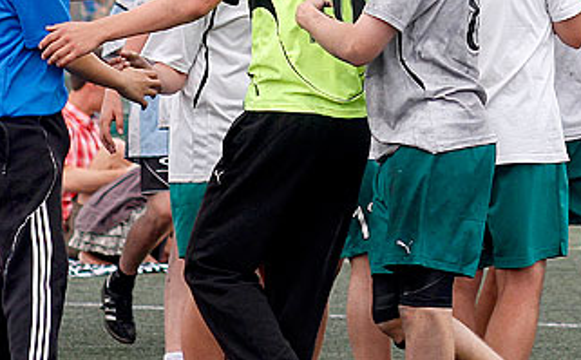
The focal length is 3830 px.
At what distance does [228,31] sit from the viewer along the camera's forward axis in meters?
11.7

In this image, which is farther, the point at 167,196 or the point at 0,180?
the point at 167,196

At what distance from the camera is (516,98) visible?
36.0 ft

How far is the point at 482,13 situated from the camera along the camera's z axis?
1104 centimetres

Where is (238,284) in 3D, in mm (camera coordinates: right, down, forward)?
(-145, 290, 10591)

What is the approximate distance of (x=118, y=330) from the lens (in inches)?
620

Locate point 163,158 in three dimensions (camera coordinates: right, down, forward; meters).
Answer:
(-0.48, -0.08, 14.50)

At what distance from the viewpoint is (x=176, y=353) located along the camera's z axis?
42.9 feet

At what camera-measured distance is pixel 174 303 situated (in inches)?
525

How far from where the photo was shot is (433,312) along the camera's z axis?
10.3 m

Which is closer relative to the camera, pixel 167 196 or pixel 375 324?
pixel 375 324

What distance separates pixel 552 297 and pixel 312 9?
8.57 meters

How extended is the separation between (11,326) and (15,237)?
0.25 metres

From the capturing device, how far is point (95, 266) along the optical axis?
20.8m

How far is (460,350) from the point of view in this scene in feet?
34.4

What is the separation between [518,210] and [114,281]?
16.0 feet

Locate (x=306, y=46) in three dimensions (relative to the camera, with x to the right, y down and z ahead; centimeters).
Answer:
(4, -36, 1044)

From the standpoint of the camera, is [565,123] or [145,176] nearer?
[565,123]

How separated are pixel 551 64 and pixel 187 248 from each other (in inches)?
46.7

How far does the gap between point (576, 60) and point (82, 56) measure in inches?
72.1

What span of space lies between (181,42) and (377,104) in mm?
1668
